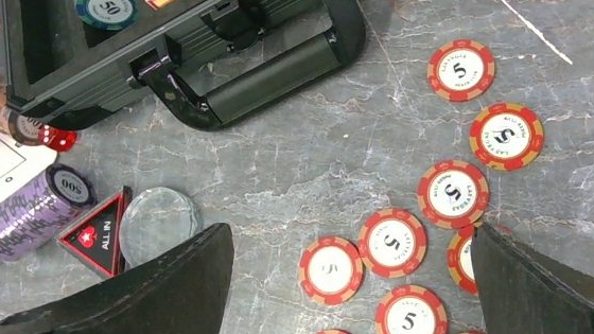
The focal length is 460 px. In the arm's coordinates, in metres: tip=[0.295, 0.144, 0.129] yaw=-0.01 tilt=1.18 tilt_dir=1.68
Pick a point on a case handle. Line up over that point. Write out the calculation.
Case handle: pixel (331, 50)
Where the gripper would land: (412, 263)
Gap right in the picture ~ -0.041 m
Gap up in the picture ~ 0.130 m
Picture right, in the arm's axes = (cos(yaw), sin(yaw)) = (cos(-0.01), sin(-0.01)) = (1.000, -0.010)
Picture up, in the arm's axes = (-sin(yaw), cos(yaw)) = (0.010, 1.000)
Move = gap right * picture right + gap up * picture up = -0.041 * (1.000, -0.010) + 0.130 * (0.010, 1.000) = (-0.040, 0.130) m
Goal = tip + move = (0.295, 0.144) + (-0.040, 0.130) = (0.255, 0.274) m
Length of the move = sqrt((-0.040)**2 + 0.130**2) = 0.136 m
Lined up to begin with (within 0.02 m)? 0.136 >= 0.02, so no
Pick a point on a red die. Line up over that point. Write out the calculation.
Red die: pixel (56, 138)
Where the gripper would land: (412, 263)
Gap right in the picture ~ -0.266 m
Gap up in the picture ~ 0.100 m
Picture right, in the arm's axes = (cos(yaw), sin(yaw)) = (cos(-0.01), sin(-0.01)) = (1.000, -0.010)
Picture up, in the arm's axes = (-sin(yaw), cos(yaw)) = (0.010, 1.000)
Move = gap right * picture right + gap up * picture up = -0.266 * (1.000, -0.010) + 0.100 * (0.010, 1.000) = (-0.265, 0.103) m
Goal = tip + move = (0.295, 0.144) + (-0.265, 0.103) = (0.030, 0.247) m
Length of the move = sqrt((-0.265)**2 + 0.103**2) = 0.284 m
Lined up to begin with (within 0.02 m)? 0.284 >= 0.02, so no
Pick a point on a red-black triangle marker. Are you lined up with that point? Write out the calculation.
Red-black triangle marker: pixel (88, 239)
Where the gripper would land: (412, 263)
Gap right in the picture ~ -0.229 m
Gap up in the picture ~ 0.024 m
Picture right, in the arm's axes = (cos(yaw), sin(yaw)) = (cos(-0.01), sin(-0.01)) = (1.000, -0.010)
Picture up, in the arm's axes = (-sin(yaw), cos(yaw)) = (0.010, 1.000)
Move = gap right * picture right + gap up * picture up = -0.229 * (1.000, -0.010) + 0.024 * (0.010, 1.000) = (-0.229, 0.026) m
Goal = tip + move = (0.295, 0.144) + (-0.229, 0.026) = (0.066, 0.170) m
Length of the move = sqrt((-0.229)**2 + 0.026**2) = 0.230 m
Lined up (within 0.02 m)? 0.230 >= 0.02, so no
